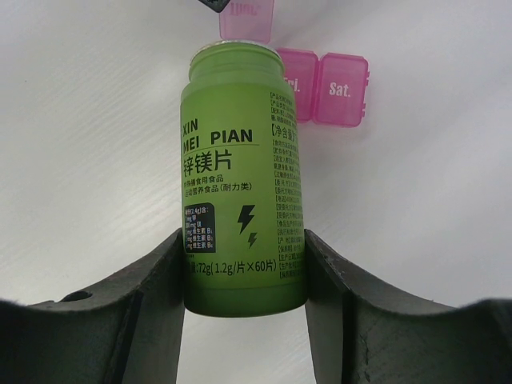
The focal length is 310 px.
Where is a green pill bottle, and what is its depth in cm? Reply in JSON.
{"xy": [241, 172], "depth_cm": 10.9}
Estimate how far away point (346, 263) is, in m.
0.10
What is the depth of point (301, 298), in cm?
11.4
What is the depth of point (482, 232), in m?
0.20
